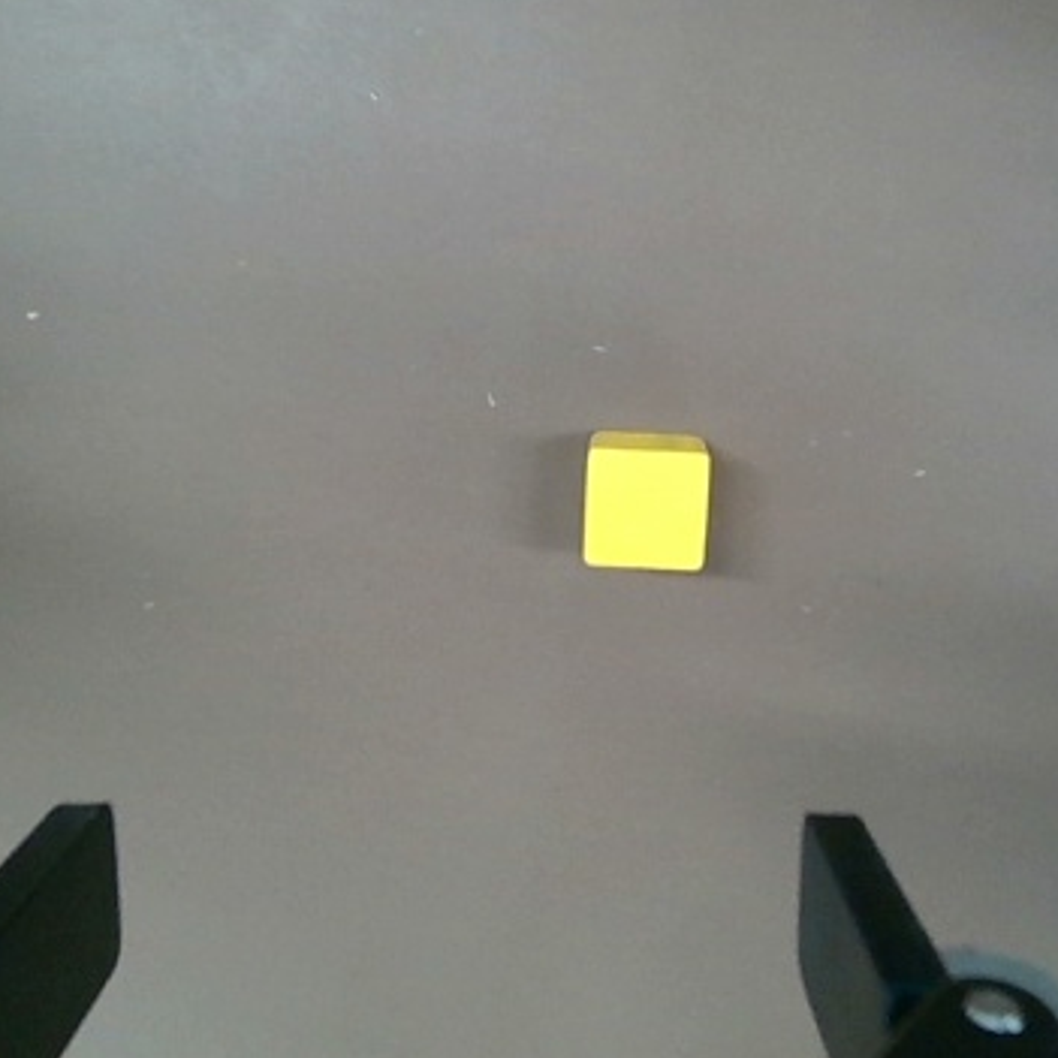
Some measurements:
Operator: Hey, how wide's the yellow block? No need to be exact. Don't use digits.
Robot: five centimetres
